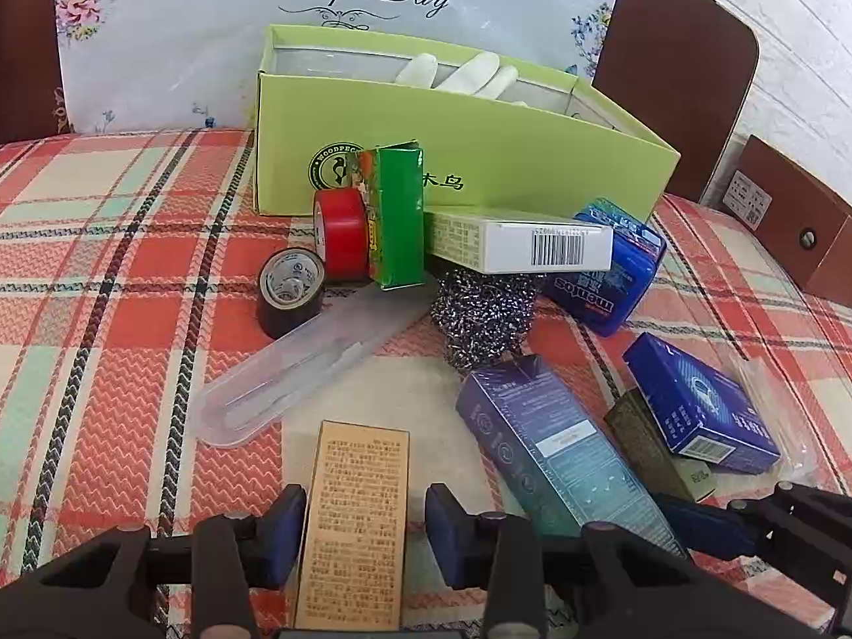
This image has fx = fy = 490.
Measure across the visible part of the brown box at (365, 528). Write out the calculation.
Physical size ≈ 2.8 cm
Opposite edges: (305, 524), (405, 531)
Apparent size = √((405 − 305)² + (531 − 524)²) = 100 px
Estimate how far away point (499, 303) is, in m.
0.20
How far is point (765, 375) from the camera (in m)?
0.24
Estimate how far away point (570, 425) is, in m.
0.18
